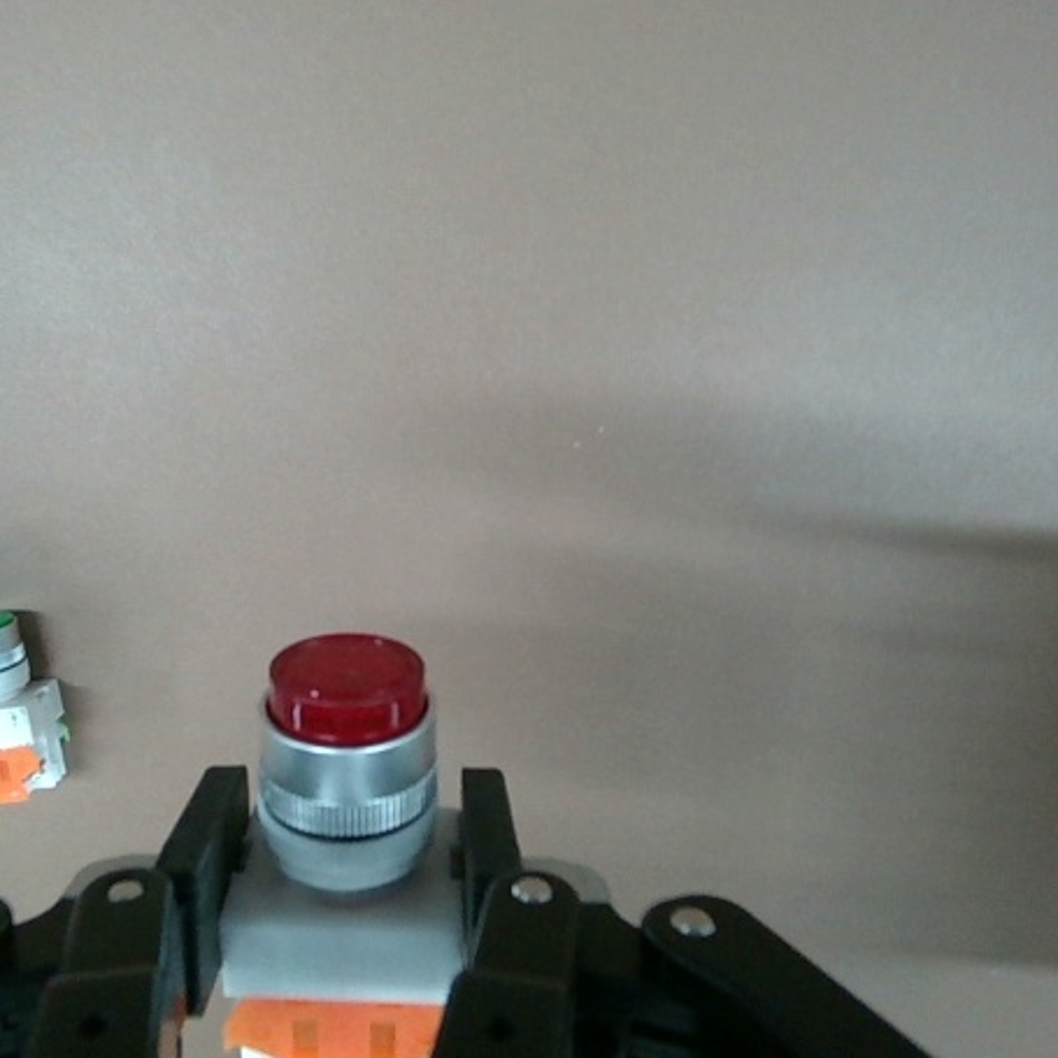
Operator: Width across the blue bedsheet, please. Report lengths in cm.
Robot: I can't find the blue bedsheet in this picture.
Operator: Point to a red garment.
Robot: This image doesn't seem to have a red garment in it.
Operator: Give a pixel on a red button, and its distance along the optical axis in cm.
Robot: [347, 691], 13.1 cm
